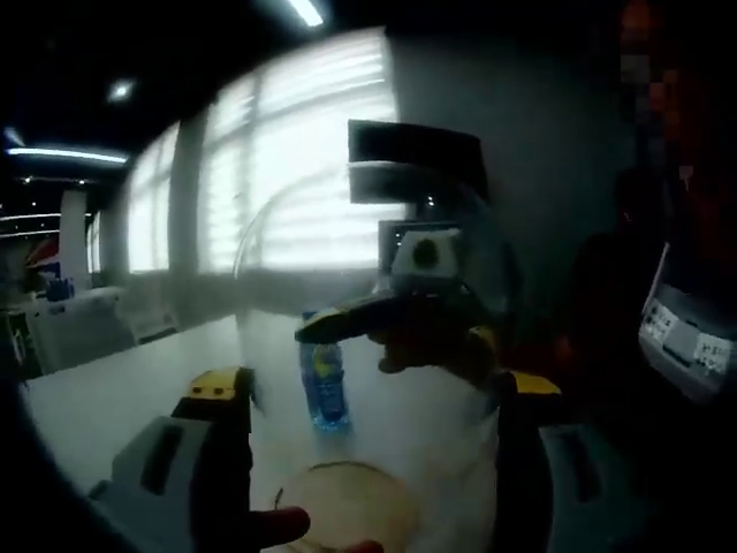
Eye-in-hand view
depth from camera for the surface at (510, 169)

106.6cm

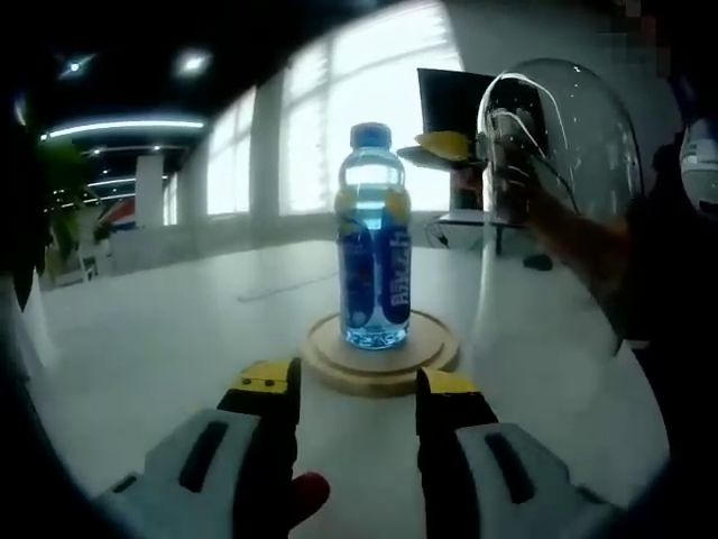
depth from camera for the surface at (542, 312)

29.2cm

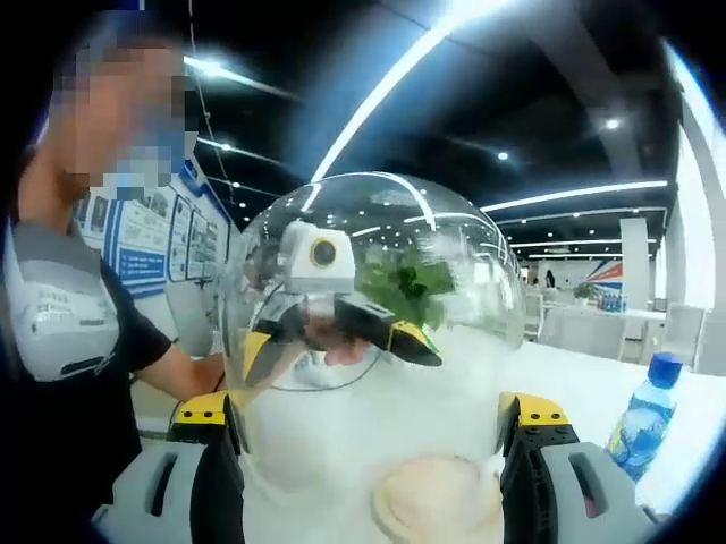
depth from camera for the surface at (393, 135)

267.0cm

